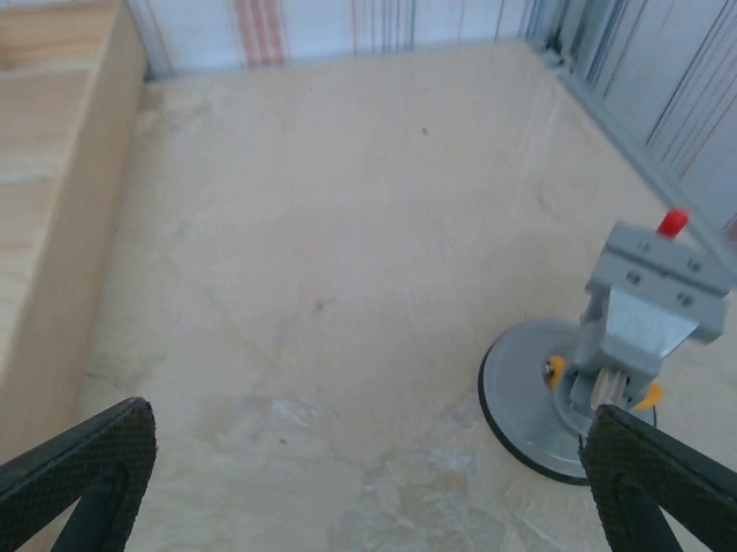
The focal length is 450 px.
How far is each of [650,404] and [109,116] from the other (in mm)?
330

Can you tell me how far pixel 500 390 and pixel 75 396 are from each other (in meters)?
0.191

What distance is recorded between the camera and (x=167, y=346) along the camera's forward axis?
222 millimetres

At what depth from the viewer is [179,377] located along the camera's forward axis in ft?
0.695

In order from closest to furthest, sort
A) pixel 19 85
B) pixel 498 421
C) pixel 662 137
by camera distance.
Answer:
pixel 498 421 < pixel 19 85 < pixel 662 137

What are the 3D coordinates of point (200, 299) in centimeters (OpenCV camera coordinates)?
(-8.7, 1.4, 24.0)

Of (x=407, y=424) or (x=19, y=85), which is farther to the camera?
(x=19, y=85)

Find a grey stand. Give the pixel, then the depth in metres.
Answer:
(598, 367), 0.138 metres

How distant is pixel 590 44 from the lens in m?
0.427

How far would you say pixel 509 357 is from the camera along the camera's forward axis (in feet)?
0.691

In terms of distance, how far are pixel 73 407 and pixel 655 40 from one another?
1.537ft

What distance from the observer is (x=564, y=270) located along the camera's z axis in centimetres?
24.9

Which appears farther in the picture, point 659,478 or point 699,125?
point 699,125

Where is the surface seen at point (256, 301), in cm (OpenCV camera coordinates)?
(-5.8, 1.5, 23.9)

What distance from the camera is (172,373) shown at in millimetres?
213

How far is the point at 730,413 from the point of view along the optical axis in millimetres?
199

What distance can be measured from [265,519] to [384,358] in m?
0.084

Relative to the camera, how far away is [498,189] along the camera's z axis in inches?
11.46
